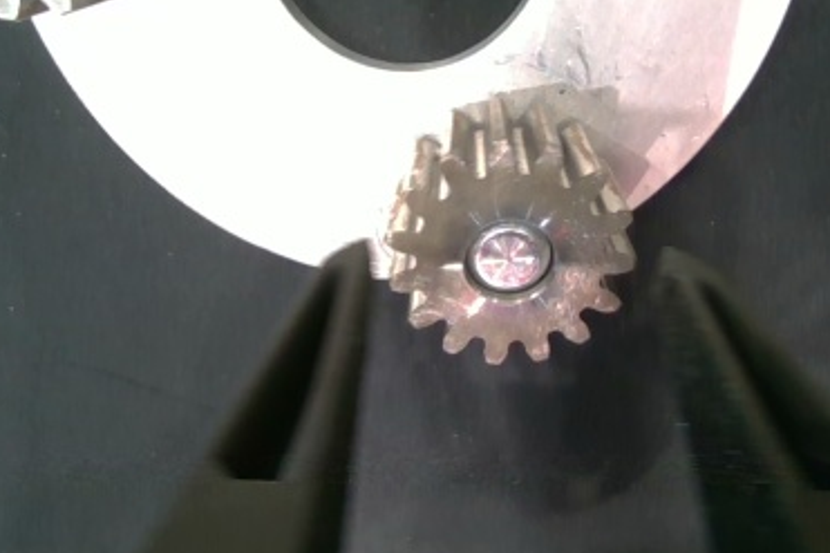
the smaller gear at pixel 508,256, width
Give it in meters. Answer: 0.037 m wide.
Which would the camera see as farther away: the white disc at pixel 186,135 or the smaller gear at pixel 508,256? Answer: Farther: the white disc
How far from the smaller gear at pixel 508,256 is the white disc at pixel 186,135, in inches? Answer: My estimate is 2.8 in.
